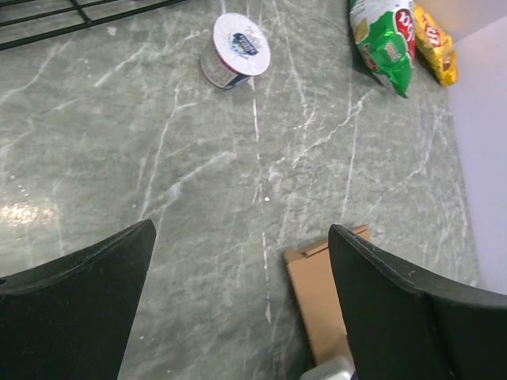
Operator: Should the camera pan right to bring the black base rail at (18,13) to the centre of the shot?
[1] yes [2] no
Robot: 2
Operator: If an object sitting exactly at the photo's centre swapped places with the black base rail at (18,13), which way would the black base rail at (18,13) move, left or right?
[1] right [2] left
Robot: 1
